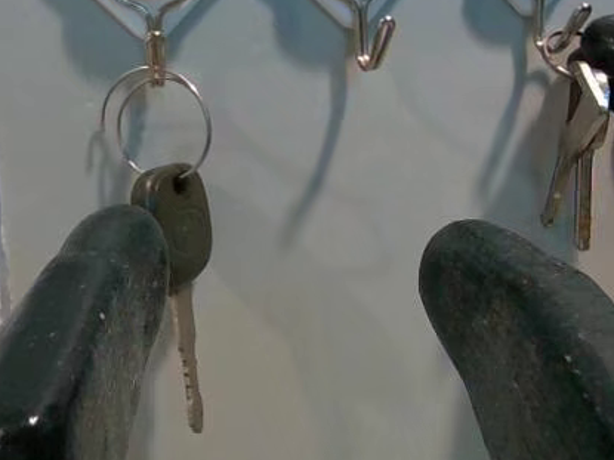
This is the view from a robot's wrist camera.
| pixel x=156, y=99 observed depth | 16.8 cm |
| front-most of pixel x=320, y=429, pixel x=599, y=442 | pixel x=599, y=442 |
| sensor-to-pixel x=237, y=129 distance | 17.8 cm |
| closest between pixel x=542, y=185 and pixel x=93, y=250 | pixel x=93, y=250 |
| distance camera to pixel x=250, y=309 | 19.6 cm |
